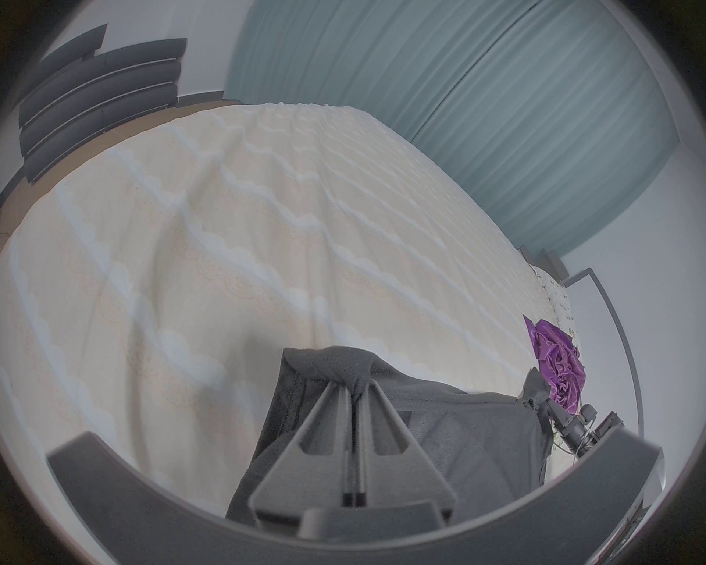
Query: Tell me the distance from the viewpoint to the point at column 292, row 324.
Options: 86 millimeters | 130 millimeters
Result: 130 millimeters
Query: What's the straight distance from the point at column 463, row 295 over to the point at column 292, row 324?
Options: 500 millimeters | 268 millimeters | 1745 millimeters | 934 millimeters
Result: 268 millimeters
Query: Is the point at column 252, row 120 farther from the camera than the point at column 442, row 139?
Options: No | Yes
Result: No
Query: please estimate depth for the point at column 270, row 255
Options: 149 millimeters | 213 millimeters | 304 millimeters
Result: 149 millimeters
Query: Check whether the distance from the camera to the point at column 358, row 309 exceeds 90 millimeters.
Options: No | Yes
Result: Yes
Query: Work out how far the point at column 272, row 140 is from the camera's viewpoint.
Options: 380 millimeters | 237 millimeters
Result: 237 millimeters
